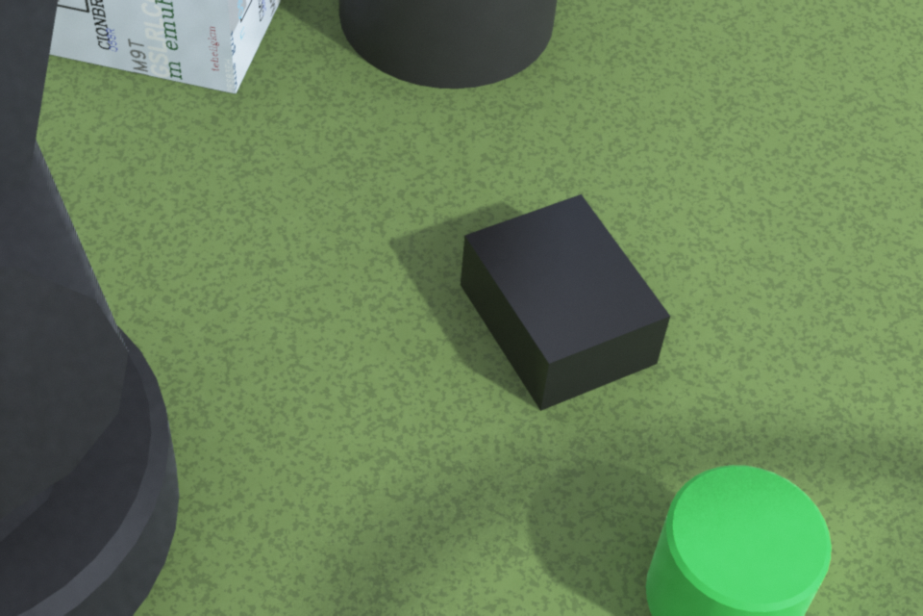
closer to viewer the cylinder @ column 738, row 548 vs the block @ column 562, row 300:
the cylinder
depth reading for the surface at column 401, row 383:
421 mm
the surface at column 549, row 303 range from camera:
412 mm
depth of the surface at column 545, row 351:
402 mm
the surface at column 447, row 96 camera depth:
493 mm
